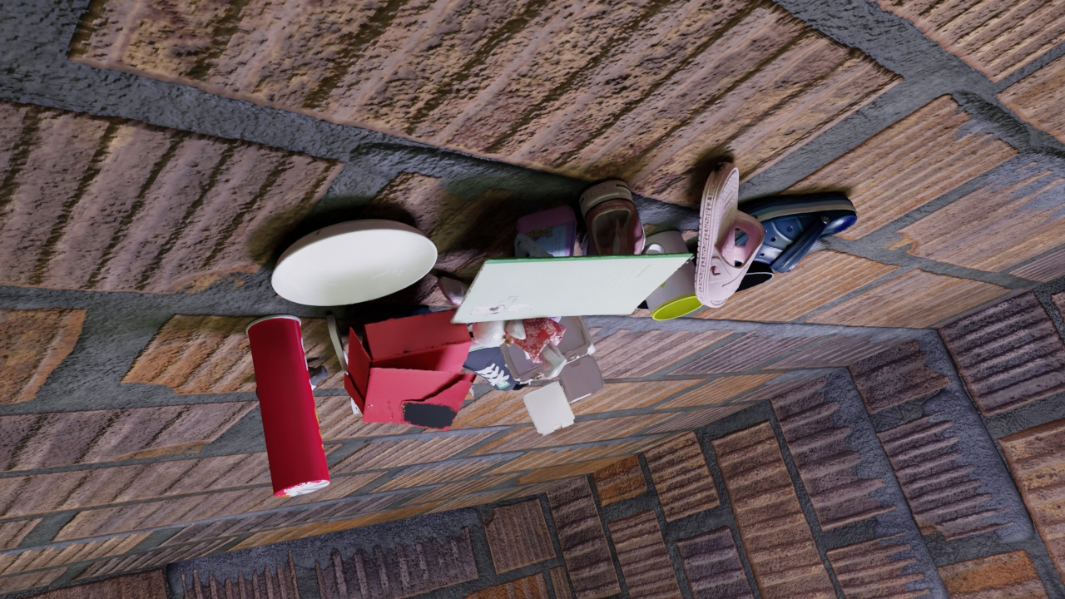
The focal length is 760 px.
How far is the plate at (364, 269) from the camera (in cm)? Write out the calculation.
Opposite edges: (271, 276), (436, 248)
Actual size across the view ≈ 18.8 cm
Size in pixels = √((436 − 271)² + (276 − 248)²) = 167 px
Distance from the camera = focal length × actual size / size in pixels = 760 × 18.8 / 167 = 85.6 cm
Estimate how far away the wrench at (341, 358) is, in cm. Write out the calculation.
Opposite edges: (328, 314), (357, 415)
Actual size across the view ≈ 15.5 cm
Size in pixels = √((357 − 328)² + (415 − 314)²) = 105 px
Distance from the camera = focal length × actual size / size in pixels = 760 × 15.5 / 105 = 112.2 cm
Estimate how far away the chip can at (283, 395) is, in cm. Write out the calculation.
Opposite edges: (271, 315), (301, 495)
Actual size across the view ≈ 23.1 cm
Size in pixels = √((301 − 271)² + (495 − 315)²) = 182 px
Distance from the camera = focal length × actual size / size in pixels = 760 × 23.1 / 182 = 96.5 cm
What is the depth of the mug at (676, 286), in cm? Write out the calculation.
Opposite edges: (660, 232), (676, 317)
Actual size across the view ≈ 12.6 cm
Size in pixels = √((676 − 660)² + (317 − 232)²) = 86 px
Distance from the camera = focal length × actual size / size in pixels = 760 × 12.6 / 86 = 111.3 cm
